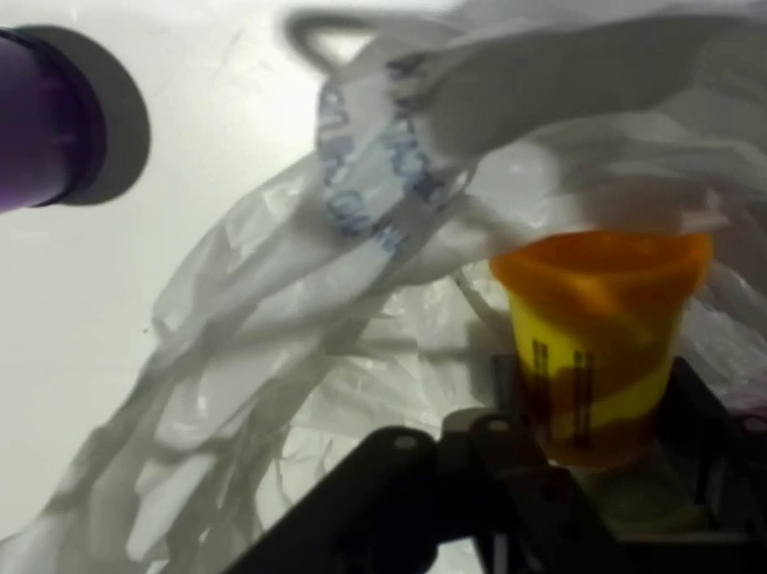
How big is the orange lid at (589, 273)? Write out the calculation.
Actual span: about 4.4 cm
Opposite edges: (494, 273), (705, 273)
Span in the image = 705 - 494 = 211 px
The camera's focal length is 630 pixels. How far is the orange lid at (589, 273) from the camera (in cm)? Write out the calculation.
Distance = focal length * actual span / span in the image = 630 * 4.4 / 211 = 13.1 cm
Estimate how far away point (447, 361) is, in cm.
18.3
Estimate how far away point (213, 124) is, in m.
0.169
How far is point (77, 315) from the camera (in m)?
0.192
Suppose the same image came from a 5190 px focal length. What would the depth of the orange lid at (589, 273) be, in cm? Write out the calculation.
Distance = focal length * actual span / span in the image = 5190 * 4.4 / 211 = 108.2 cm
